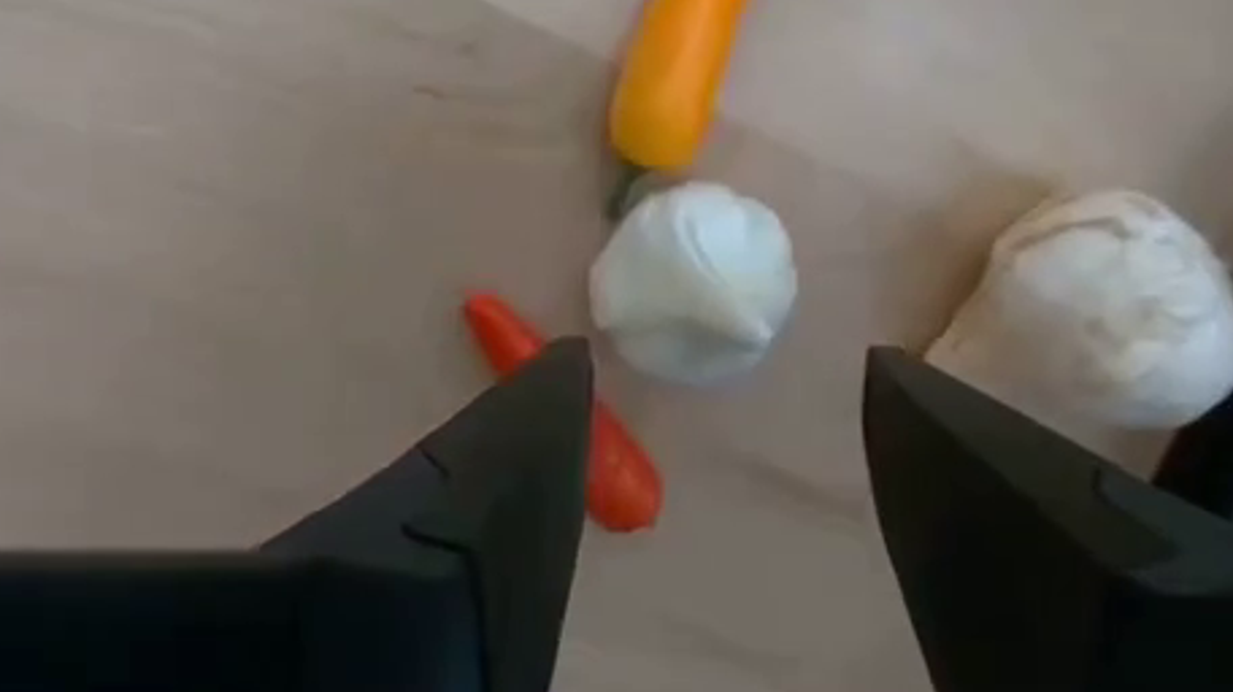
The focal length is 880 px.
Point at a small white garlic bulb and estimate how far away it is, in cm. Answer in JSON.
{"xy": [1096, 331], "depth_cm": 14.8}
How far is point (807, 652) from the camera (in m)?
0.194
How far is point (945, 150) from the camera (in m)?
0.173
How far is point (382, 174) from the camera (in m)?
0.150
